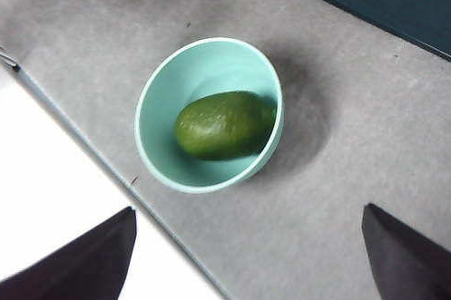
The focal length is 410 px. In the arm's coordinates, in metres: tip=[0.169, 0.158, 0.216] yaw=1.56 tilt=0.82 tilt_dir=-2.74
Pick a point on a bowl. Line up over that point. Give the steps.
Bowl: at (198, 71)
Going straight down, the gripper lands at: (355, 253)
Offset right in the picture ≈ -0.114 m
Offset up in the picture ≈ 0.147 m
Picture right, in the arm's axes = (cos(yaw), sin(yaw)) = (cos(1.56), sin(1.56)) = (0.011, 1.000)
Picture up, in the arm's axes = (-sin(yaw), cos(yaw)) = (-1.000, 0.011)
Move = offset right * picture right + offset up * picture up = -0.114 * (0.011, 1.000) + 0.147 * (-1.000, 0.011) = (-0.148, -0.112) m
Target = tip + move = (0.169, 0.158) + (-0.148, -0.112) = (0.021, 0.046) m
Length of the move = sqrt((-0.148)^2 + (-0.112)^2) = 0.186 m
Lined up already (within 0.02 m)? 0.186 >= 0.02, so no
